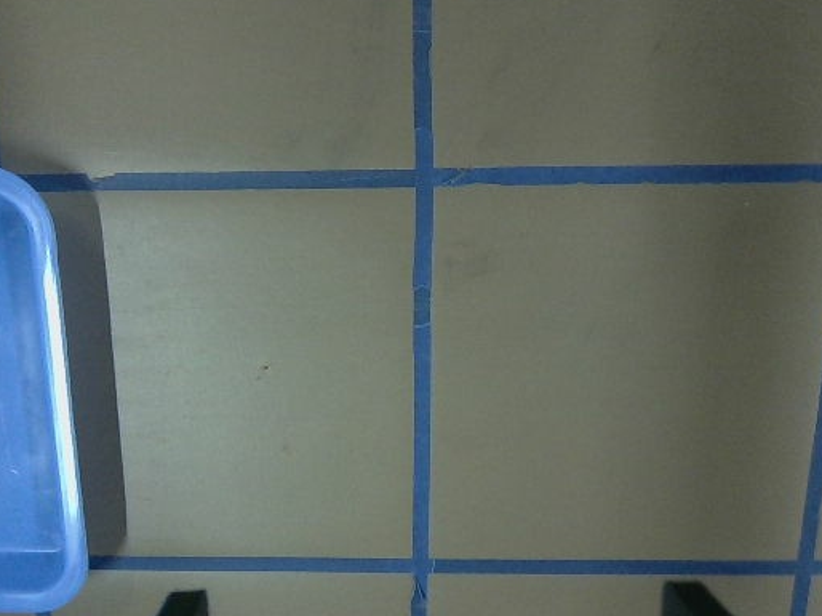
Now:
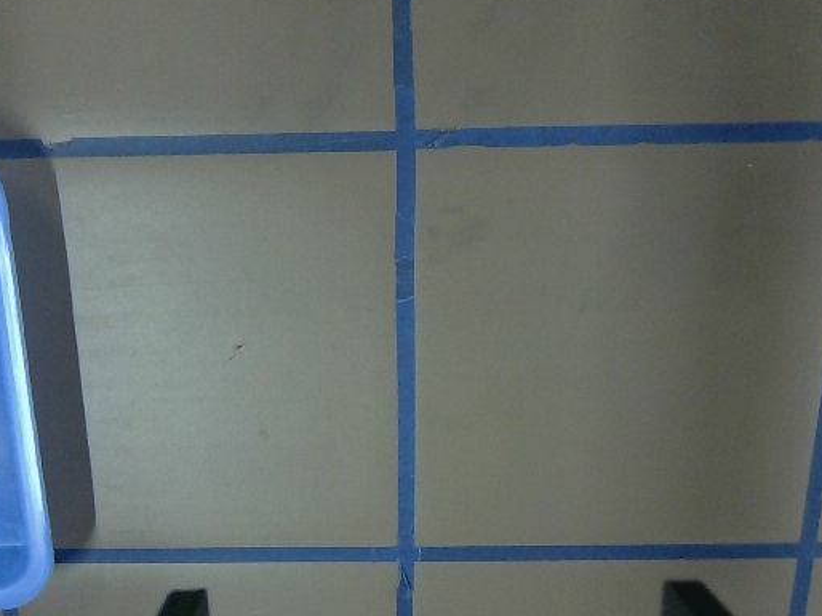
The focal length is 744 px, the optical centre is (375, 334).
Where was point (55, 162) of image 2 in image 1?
[98, 195]
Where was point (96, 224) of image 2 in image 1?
[135, 253]
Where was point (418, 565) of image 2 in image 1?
[431, 577]
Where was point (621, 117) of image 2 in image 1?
[625, 158]
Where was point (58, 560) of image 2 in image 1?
[92, 567]
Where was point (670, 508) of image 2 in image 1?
[672, 525]
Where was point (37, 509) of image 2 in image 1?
[73, 518]
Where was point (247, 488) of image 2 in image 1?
[270, 501]
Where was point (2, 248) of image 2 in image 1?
[48, 274]
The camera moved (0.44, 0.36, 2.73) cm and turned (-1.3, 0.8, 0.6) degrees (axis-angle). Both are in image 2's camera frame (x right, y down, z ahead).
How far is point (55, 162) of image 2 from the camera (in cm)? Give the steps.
Match in image 1: (98, 195)
Lens distortion: small
Corrected for the turn = (98, 195) rotated by (1.3, -0.8, -0.6) degrees = (83, 180)
Parallax in x = 83 − 55 = 28 px
Pixels from centre = 83 − 375 = -292 px
Depth = (focal length × move right − pixels from centre × move ahead) ÷ parallax = (744 × 0.44 − (-292) × 2.73) ÷ 28 = (327.36 − (-797.16)) ÷ 28 = 1124.52 ÷ 28 = 40.2 cm
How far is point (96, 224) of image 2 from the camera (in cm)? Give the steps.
Match in image 1: (135, 253)
Lens distortion: small
Corrected for the turn = (135, 253) rotated by (1.3, -0.8, -0.6) degrees = (122, 238)
Parallax in x = 122 − 96 = 26 px
Pixels from centre = 122 − 375 = -253 px
Depth = (focal length × move right − pixels from centre × move ahead) ÷ parallax = (744 × 0.44 − (-253) × 2.73) ÷ 26 = (327.36 − (-690.69)) ÷ 26 = 1018.05 ÷ 26 = 39.2 cm
